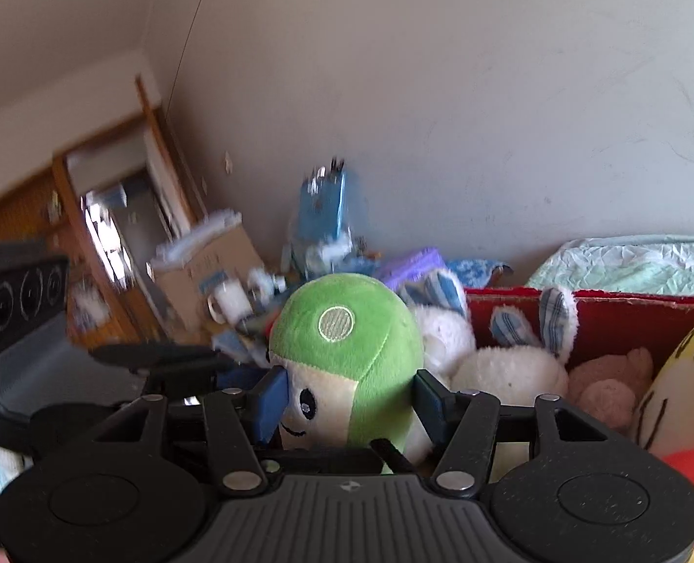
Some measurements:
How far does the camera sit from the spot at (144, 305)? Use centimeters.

336.9

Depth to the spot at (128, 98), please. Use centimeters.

205.3

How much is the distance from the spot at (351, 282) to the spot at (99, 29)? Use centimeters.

266.6

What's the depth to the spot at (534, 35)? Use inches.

16.7

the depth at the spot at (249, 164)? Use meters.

1.468

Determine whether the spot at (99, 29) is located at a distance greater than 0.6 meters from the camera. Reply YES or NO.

YES

